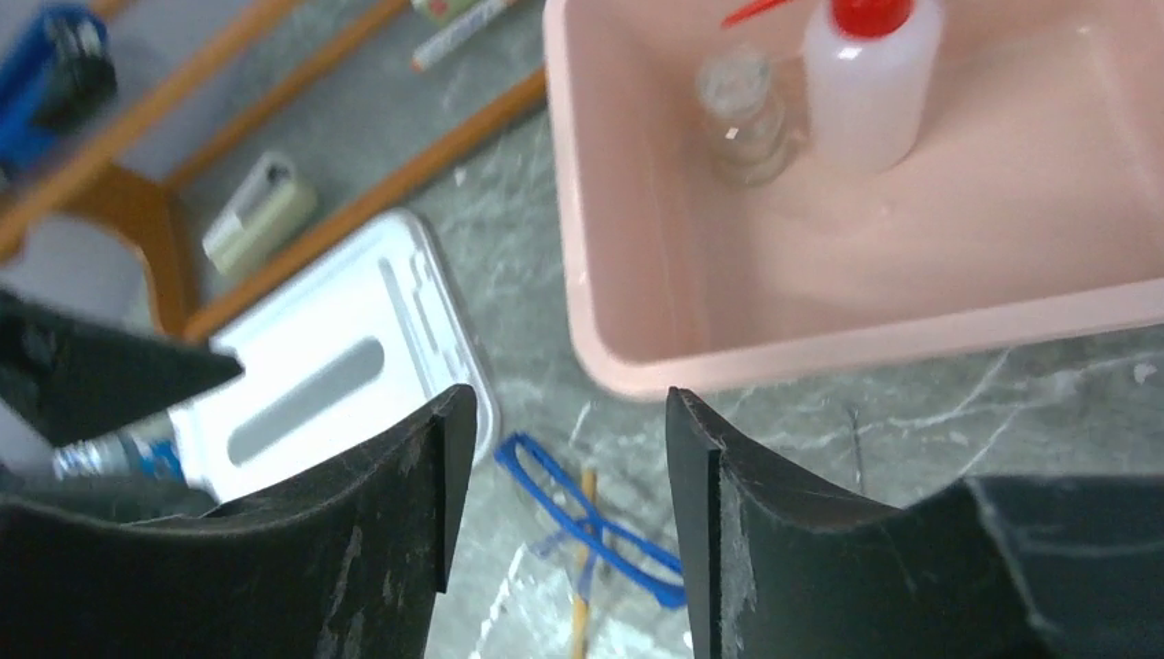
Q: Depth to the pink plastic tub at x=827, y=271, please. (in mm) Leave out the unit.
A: 348
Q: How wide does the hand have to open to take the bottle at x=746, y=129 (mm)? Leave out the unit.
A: 45
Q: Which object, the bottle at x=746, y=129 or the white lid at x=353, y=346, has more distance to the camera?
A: white lid
